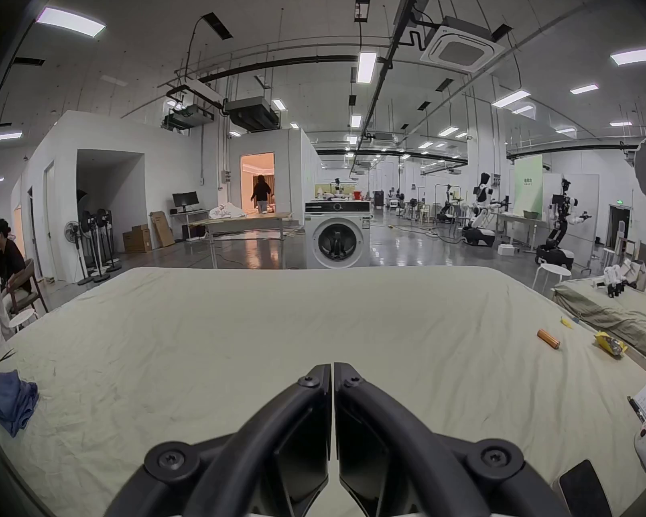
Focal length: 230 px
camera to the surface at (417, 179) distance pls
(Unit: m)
It's about 7.153 meters away.
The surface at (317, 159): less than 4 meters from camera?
no
